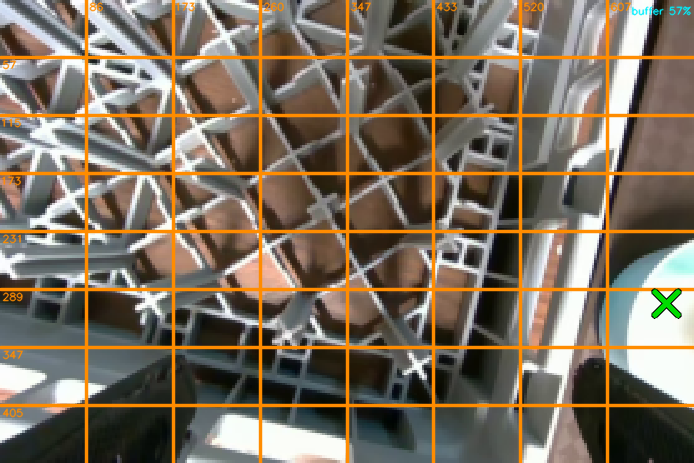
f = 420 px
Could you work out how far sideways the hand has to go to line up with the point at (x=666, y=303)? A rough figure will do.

right 0.15m

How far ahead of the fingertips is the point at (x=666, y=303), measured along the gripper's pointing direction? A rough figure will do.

approx. 0.10m

